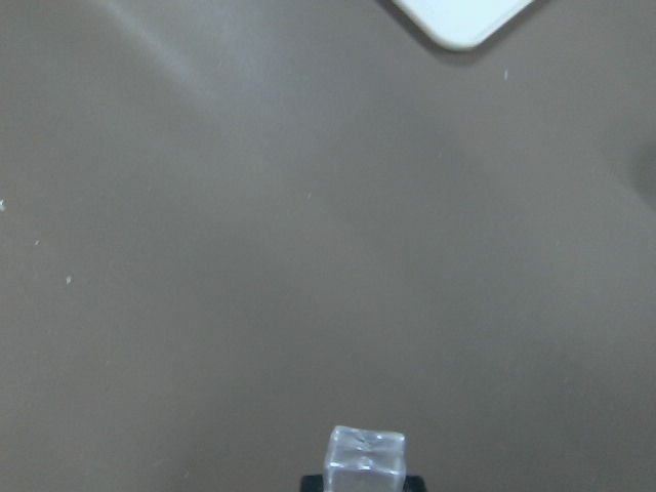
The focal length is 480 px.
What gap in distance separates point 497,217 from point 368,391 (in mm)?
176

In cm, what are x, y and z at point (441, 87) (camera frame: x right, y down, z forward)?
(9.9, -14.2, 41.9)

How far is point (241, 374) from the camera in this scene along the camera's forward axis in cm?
32.0

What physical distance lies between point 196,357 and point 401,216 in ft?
0.60

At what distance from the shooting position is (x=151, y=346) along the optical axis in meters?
0.32

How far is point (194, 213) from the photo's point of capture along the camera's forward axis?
0.35m

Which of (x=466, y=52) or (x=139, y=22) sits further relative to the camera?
(x=466, y=52)

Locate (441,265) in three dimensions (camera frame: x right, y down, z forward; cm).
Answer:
(8.7, 1.3, 36.8)

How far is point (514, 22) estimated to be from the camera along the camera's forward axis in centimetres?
45.8

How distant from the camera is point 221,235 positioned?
34.6 cm

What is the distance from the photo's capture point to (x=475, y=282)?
0.37 meters

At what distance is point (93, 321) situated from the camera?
314 millimetres

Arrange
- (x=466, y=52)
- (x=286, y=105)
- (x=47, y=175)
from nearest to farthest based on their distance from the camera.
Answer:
1. (x=47, y=175)
2. (x=286, y=105)
3. (x=466, y=52)

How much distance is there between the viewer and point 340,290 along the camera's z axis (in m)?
0.35

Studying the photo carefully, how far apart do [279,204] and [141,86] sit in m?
0.14

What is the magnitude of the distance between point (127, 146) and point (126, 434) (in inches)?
7.93

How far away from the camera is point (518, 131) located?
1.375ft

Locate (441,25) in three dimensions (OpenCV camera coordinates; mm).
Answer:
(103, -205, 437)

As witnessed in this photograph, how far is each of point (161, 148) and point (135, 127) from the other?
26 millimetres

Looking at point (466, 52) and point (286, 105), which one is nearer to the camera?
point (286, 105)

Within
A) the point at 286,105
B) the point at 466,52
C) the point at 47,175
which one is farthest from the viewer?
the point at 466,52

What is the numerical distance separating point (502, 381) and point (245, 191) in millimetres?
237

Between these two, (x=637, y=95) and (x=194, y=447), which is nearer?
(x=194, y=447)
